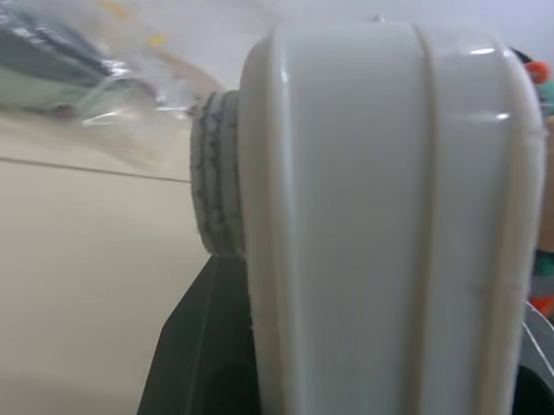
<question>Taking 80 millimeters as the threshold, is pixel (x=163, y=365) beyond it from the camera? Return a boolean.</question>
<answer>false</answer>
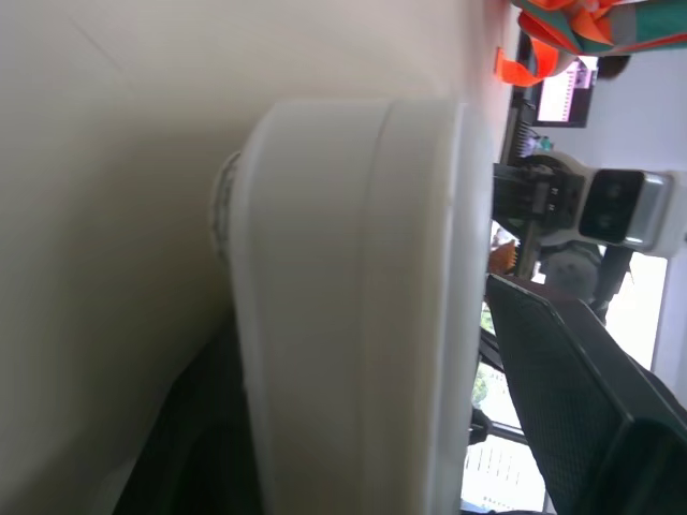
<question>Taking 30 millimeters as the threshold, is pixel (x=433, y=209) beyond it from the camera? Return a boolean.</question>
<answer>true</answer>
